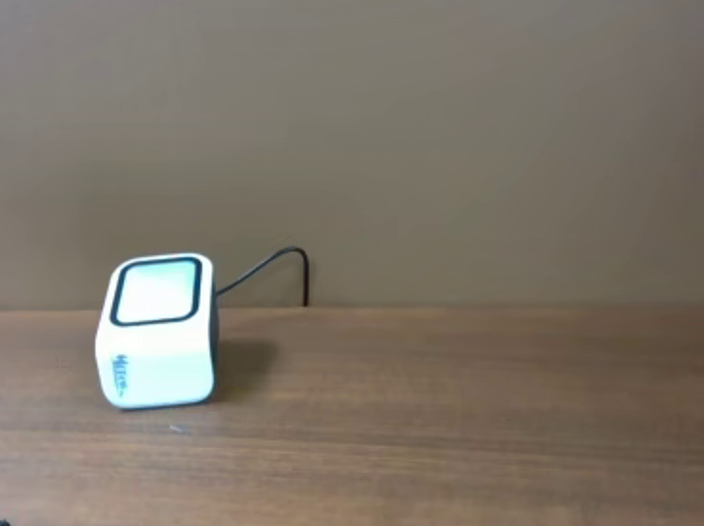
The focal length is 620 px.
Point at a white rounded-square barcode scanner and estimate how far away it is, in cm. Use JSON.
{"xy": [155, 343], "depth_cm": 47.6}
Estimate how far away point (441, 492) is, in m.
0.38
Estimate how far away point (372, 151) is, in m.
0.57
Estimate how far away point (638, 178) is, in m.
0.54
